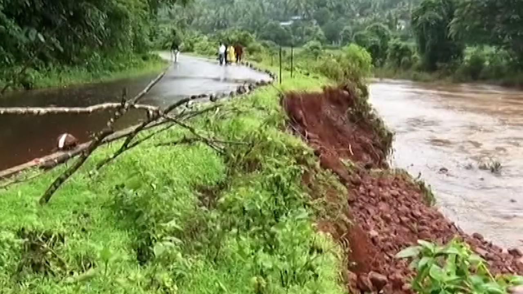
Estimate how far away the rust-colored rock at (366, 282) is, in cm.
724.2
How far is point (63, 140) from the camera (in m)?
8.63
